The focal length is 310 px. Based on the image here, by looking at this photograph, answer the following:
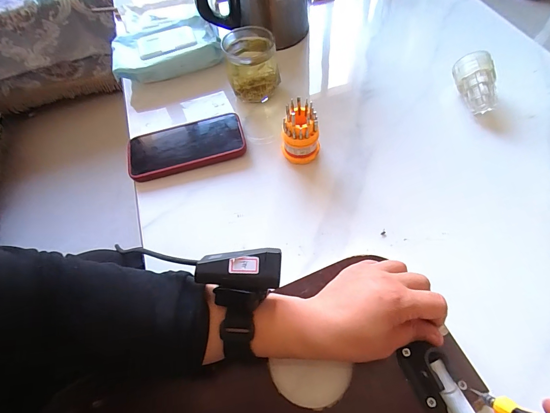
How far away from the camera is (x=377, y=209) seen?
383 mm

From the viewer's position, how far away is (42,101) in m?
1.185

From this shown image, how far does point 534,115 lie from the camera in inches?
17.34

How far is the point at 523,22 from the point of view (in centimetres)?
156.9

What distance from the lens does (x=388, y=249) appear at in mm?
357

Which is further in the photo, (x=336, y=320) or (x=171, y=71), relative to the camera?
(x=171, y=71)

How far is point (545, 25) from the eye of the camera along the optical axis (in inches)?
61.42

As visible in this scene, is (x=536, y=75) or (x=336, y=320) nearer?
(x=336, y=320)

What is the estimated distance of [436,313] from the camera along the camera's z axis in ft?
0.856

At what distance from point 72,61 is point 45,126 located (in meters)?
0.315

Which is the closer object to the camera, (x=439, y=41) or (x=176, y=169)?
(x=176, y=169)

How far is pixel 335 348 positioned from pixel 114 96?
131.9 cm

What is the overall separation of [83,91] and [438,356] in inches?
54.65

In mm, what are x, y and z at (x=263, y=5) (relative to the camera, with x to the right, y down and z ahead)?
(-18, -337, 527)

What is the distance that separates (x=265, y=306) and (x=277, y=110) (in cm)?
32.2

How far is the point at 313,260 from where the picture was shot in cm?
35.9

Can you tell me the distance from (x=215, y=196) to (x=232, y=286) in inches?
7.40

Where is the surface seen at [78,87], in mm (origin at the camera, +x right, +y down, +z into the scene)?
(-719, -435, 1176)

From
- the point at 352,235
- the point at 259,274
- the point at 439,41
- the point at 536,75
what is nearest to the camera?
the point at 259,274

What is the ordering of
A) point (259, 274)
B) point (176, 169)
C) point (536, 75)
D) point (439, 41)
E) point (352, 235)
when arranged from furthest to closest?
point (439, 41) > point (536, 75) > point (176, 169) > point (352, 235) > point (259, 274)

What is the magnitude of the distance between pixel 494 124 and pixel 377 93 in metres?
0.173

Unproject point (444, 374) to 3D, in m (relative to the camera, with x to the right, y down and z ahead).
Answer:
(0.142, 0.140, 0.257)

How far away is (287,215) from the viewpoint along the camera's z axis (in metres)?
0.392
